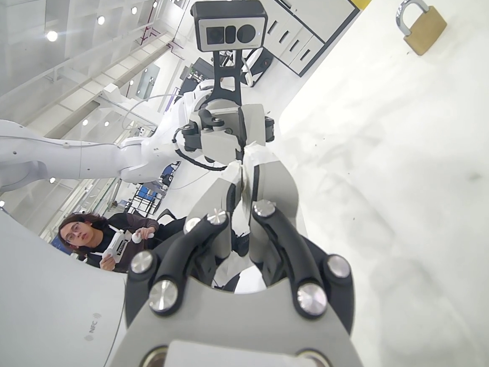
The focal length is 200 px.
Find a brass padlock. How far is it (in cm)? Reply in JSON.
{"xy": [427, 28], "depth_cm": 21.8}
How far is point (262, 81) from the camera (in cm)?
352.9
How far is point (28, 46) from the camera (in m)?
3.040
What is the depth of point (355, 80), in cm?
32.3
